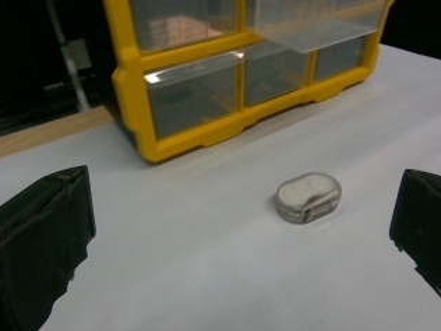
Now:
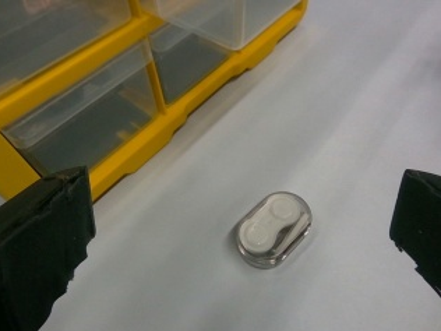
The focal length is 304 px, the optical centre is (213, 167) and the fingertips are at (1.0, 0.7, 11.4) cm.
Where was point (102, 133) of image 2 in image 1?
[191, 116]
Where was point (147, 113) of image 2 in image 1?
[228, 109]
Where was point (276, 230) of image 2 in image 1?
[310, 195]
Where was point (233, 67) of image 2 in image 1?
[302, 95]
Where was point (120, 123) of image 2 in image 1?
[206, 112]
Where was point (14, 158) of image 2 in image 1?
[143, 93]
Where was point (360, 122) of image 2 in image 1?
[404, 150]
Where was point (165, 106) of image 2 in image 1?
[243, 107]
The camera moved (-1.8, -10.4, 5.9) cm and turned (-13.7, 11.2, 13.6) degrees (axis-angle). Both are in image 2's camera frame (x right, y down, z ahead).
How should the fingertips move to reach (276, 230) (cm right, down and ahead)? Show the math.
Match in image 1: (310, 195)
Lens distortion: small
Corrected for the turn = (310, 195) rotated by (13.7, -11.2, -13.6) degrees = (244, 107)
Shift in y = 107 − 230 = -123 px
Pixels from centre = 107 − 167 = -60 px
Depth = (focal length × move down − pixels from centre × move ahead) ÷ shift = (304 × (-10.4) − (-60) × 5.9) ÷ (-123) = (-3161.6 − (-354)) ÷ (-123) = -2807.6 ÷ (-123) = 22.8 cm
Right of the camera = (x − centre x) × depth ÷ focal length = (276 − 213) × 22.8 ÷ 304 = 4.7 cm
Down from the camera = (y − centre y) × depth ÷ focal length = (230 − 167) × 22.8 ÷ 304 = 4.7 cm
Offset = (right, down, depth) − fingertips = (4.7, 4.7, 22.8) − (1.0, 0.7, 11.4) = (3.7, 4.0, 11.4) cm
Would the fingertips close on that exact spot? no
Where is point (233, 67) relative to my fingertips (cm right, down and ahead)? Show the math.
Match in image 1: (302, 95)
Lens distortion: small
Corrected for the turn = (302, 95) rotated by (13.7, -11.2, -13.6) degrees = (217, 3)
Shift in y = 3 − 67 = -64 px
Pixels from centre = 3 − 167 = -164 px
Depth = (focal length × move down − pixels from centre × move ahead) ÷ shift = (304 × (-10.4) − (-164) × 5.9) ÷ (-64) = (-3161.6 − (-967.6)) ÷ (-64) = -2194 ÷ (-64) = 34.3 cm
Right of the camera = (x − centre x) × depth ÷ focal length = (233 − 213) × 34.3 ÷ 304 = 2.3 cm
Down from the camera = (y − centre y) × depth ÷ focal length = (67 − 167) × 34.3 ÷ 304 = -11.3 cm
Offset = (right, down, depth) − fingertips = (2.3, -11.3, 34.3) − (1.0, 0.7, 11.4) = (1.3, -12.0, 22.9) cm
Would the fingertips close on that exact spot? no
